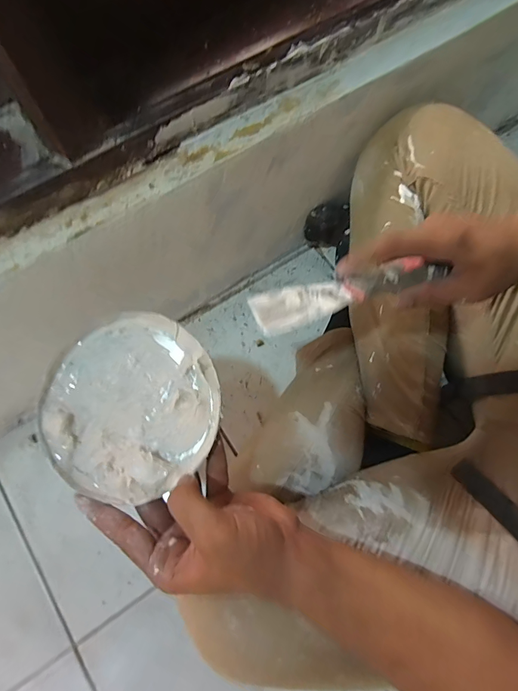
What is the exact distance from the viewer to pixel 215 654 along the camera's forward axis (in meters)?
0.339

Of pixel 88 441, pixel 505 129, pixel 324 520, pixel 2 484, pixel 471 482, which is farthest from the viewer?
pixel 505 129

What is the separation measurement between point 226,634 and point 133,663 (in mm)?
282

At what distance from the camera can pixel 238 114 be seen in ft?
1.279

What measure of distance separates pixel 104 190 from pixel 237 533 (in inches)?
12.66

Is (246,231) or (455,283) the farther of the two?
(246,231)

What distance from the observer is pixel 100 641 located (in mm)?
511

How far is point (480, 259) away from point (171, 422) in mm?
284

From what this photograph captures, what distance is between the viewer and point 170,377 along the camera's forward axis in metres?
0.330

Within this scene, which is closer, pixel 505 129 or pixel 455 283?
pixel 455 283

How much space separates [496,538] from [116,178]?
1.664ft

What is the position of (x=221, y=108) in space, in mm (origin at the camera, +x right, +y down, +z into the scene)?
(-36, -228, 374)

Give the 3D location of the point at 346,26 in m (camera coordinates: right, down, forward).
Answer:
(0.086, -0.315, 0.385)

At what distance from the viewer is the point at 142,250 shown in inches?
16.08

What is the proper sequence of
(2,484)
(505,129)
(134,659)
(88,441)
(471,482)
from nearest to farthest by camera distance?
(88,441) → (471,482) → (134,659) → (2,484) → (505,129)

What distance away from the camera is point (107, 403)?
33.3 centimetres

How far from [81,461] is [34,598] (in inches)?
14.00

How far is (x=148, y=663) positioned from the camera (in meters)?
0.515

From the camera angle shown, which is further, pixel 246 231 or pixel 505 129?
pixel 505 129

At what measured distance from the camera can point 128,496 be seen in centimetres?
30.5

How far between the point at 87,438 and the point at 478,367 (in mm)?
432

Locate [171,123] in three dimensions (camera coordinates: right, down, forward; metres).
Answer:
(-0.080, -0.203, 0.356)

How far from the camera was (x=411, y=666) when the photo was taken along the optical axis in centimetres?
28.3
